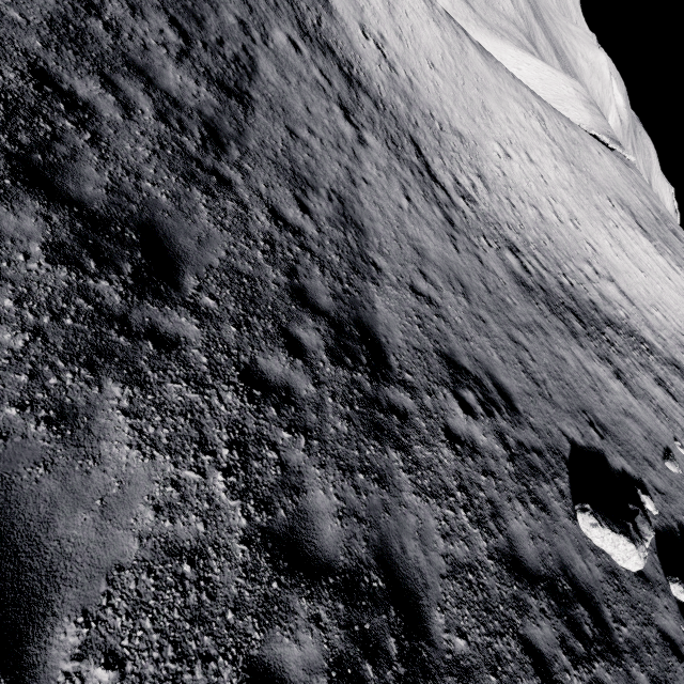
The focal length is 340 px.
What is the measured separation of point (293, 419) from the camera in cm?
497

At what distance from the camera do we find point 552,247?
19.2 meters

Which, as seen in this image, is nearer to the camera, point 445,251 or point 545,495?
point 545,495

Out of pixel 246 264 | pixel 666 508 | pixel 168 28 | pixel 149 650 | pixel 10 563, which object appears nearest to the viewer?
pixel 10 563

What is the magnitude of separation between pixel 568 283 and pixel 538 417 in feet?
37.3

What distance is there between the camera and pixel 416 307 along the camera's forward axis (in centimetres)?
891

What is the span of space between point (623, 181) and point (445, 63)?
889 inches

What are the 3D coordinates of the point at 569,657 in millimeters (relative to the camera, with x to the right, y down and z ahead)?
(3502, 4870, 5273)

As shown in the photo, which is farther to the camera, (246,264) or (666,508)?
(666,508)

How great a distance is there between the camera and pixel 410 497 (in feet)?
17.8

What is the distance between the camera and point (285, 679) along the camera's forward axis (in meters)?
3.36

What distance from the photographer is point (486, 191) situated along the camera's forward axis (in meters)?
18.6

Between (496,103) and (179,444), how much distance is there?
105ft

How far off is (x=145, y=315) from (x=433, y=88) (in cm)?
2425

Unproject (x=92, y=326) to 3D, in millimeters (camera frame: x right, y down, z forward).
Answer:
(-2976, -185, 4078)

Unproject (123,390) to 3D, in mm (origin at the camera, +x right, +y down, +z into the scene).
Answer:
(-2511, 559, 3930)

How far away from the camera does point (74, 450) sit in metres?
3.38

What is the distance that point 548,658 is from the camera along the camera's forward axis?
200 inches

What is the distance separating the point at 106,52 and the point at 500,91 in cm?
3010

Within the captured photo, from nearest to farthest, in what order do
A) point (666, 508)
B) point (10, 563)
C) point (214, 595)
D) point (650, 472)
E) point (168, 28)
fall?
point (10, 563) < point (214, 595) < point (168, 28) < point (666, 508) < point (650, 472)

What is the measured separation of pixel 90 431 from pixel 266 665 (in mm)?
2917

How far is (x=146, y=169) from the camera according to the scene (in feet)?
19.3

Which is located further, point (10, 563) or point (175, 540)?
point (175, 540)
